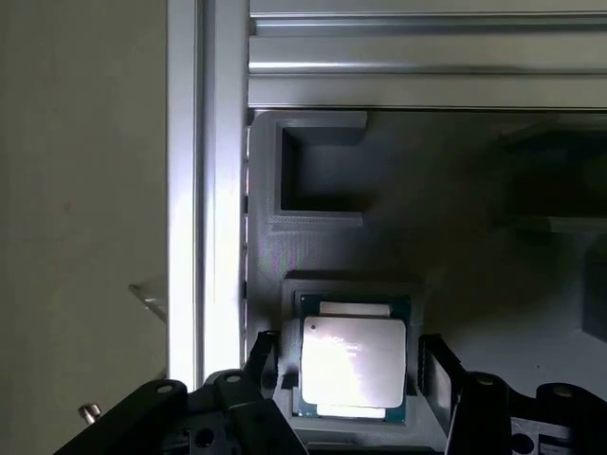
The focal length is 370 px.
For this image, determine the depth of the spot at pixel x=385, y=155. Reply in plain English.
Roughly 15.4 centimeters from the viewpoint.
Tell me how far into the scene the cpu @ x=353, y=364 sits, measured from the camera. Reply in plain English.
About 14.6 centimeters from the camera.
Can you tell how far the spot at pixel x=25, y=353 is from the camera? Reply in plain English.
About 102.6 centimeters from the camera.
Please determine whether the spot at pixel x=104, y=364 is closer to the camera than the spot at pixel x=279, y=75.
No
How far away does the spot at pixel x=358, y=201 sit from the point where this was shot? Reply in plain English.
Around 15.5 centimeters.
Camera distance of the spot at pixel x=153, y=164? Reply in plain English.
The depth is 96.4 centimeters.
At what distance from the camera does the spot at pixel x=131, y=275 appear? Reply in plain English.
It's about 98.8 centimeters away.
